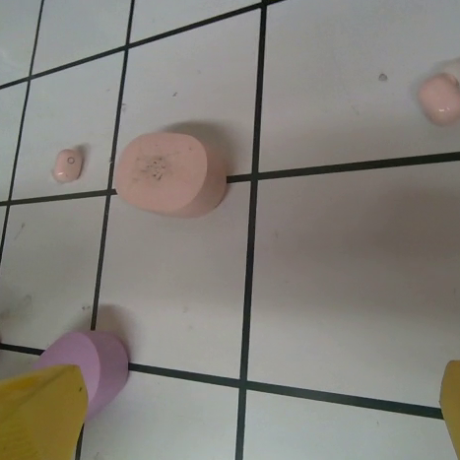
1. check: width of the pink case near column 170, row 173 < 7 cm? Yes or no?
yes
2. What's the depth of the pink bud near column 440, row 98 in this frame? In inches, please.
6.0 in
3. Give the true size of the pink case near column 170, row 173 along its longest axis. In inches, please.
2.3 in
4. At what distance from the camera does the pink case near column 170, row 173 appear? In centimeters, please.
18.5 cm
